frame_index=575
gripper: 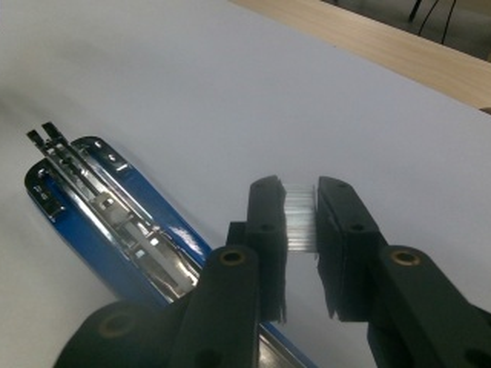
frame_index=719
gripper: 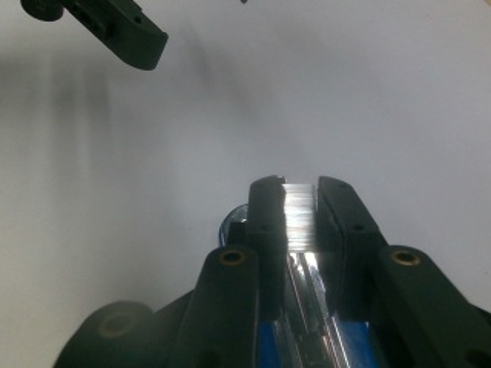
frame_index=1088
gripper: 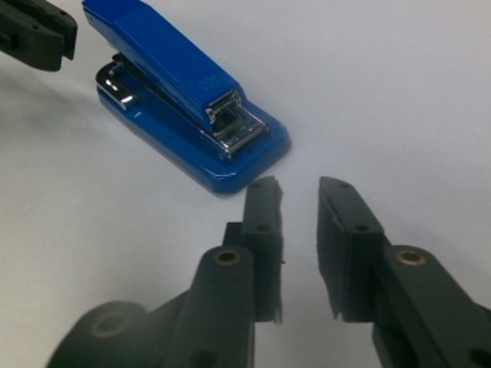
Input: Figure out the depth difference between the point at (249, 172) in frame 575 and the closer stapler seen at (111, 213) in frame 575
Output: 4.7 cm
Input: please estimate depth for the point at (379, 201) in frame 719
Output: 18.3 cm
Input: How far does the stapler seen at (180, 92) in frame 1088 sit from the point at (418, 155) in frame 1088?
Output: 11.6 cm
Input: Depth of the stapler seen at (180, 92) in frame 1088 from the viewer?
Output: 15.2 cm
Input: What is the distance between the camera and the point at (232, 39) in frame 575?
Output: 32.0 cm
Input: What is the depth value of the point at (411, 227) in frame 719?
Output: 17.2 cm
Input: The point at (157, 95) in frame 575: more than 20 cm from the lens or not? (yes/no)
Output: yes
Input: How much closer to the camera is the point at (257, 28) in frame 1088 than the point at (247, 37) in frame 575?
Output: 6.4 cm
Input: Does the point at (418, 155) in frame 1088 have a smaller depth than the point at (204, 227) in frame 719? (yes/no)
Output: yes
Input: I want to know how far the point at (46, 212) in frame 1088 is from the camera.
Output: 17.0 cm
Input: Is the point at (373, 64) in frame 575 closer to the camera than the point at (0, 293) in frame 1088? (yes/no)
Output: no
